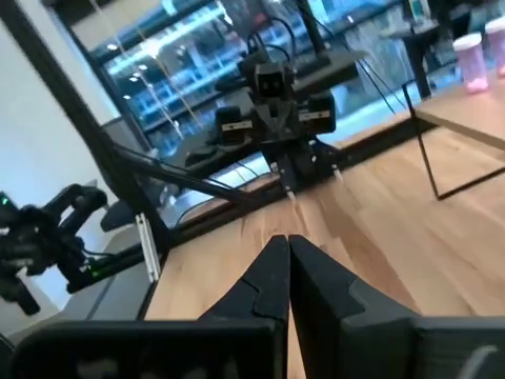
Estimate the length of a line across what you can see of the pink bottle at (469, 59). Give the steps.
Physical span ≈ 6.5 cm
Edges: (466, 35), (475, 93)
Span in pixels = sqrt((475 - 466)^2 + (93 - 35)^2) = 59 px
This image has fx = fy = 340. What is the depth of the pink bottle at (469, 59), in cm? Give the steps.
Depth = focal length * physical span / span in pixels = 340 * 6.5 / 59 = 37.5 cm
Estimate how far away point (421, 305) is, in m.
0.357
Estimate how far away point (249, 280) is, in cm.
7.3
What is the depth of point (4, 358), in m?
2.246
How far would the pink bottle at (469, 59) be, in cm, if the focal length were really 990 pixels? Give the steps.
Depth = focal length * physical span / span in pixels = 990 * 6.5 / 59 = 109.1 cm
